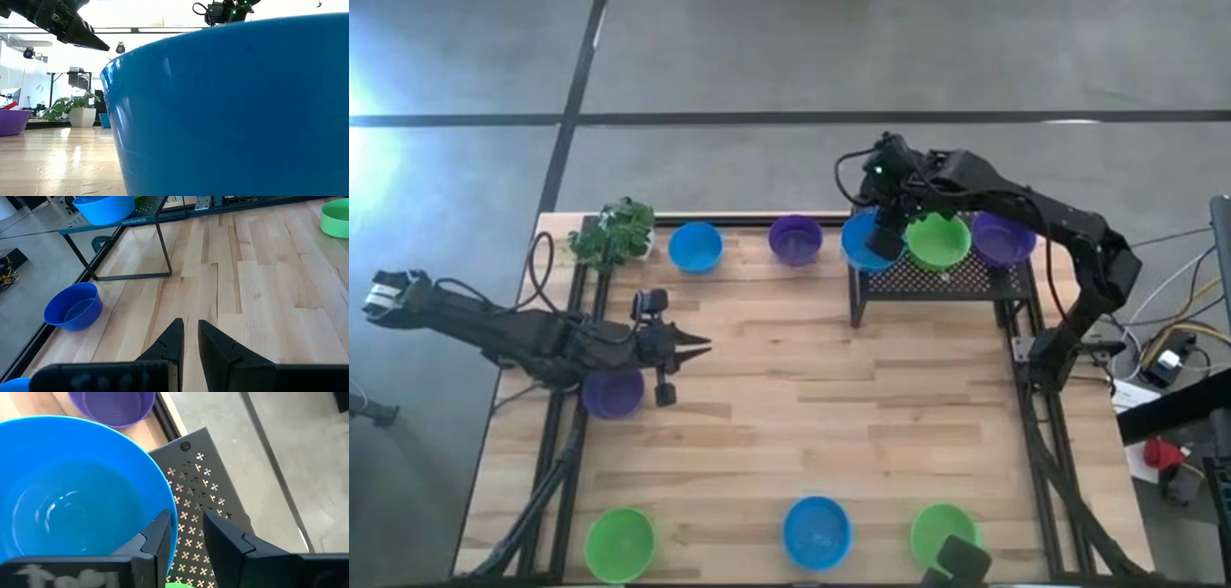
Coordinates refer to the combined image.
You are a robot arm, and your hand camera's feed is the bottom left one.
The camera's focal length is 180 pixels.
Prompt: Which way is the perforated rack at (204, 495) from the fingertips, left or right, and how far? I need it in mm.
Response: 19mm to the right.

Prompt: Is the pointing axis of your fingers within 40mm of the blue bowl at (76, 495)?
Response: No.

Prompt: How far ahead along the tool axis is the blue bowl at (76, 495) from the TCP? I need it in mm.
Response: 25mm.

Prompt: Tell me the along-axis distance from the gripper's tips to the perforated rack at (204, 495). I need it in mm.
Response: 58mm.

